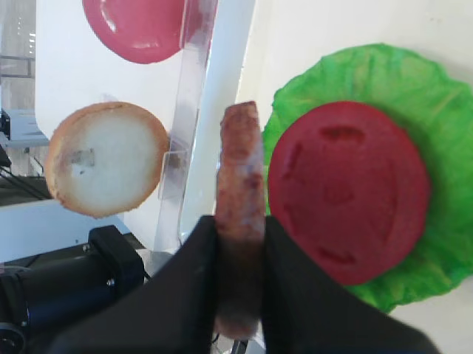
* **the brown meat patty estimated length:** 7.8 cm.
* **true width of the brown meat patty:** 1.4 cm.
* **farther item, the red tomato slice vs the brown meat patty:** The red tomato slice.
